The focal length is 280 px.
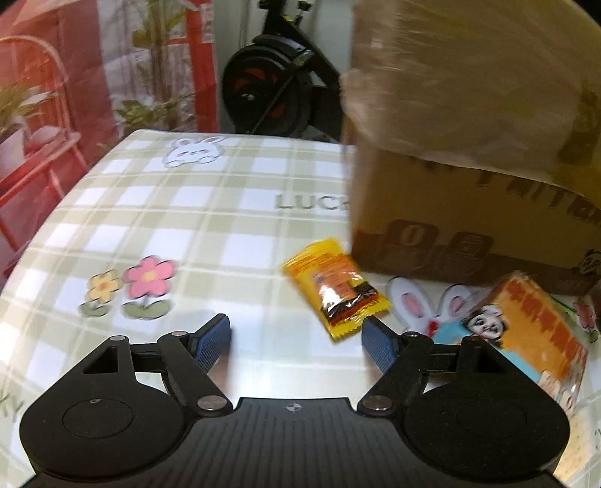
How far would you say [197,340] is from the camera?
101 mm

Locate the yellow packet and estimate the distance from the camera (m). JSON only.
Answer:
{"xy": [336, 289], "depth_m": 0.176}

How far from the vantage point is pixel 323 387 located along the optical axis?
14.5cm

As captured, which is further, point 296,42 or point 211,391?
point 296,42

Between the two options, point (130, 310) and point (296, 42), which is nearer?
point (130, 310)

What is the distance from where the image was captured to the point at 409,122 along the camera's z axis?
11.2 cm

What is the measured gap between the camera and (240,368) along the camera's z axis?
0.150 meters

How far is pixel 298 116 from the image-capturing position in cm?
104.7

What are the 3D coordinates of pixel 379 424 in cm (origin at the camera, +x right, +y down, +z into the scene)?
(1.9, 3.8, 5.2)

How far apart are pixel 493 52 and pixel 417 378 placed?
0.439 feet

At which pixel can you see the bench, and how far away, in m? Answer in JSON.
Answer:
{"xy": [180, 210], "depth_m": 0.236}

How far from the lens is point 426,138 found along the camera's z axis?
0.377 feet

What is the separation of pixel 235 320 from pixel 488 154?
0.175m

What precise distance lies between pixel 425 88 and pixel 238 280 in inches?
6.35

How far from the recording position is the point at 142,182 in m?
0.267

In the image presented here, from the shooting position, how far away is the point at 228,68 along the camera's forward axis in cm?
104.2

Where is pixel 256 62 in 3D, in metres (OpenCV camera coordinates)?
(-0.156, -0.787, 0.941)

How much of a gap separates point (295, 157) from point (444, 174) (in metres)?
0.205

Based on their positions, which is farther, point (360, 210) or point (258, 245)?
point (258, 245)

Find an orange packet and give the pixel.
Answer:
(541, 338)
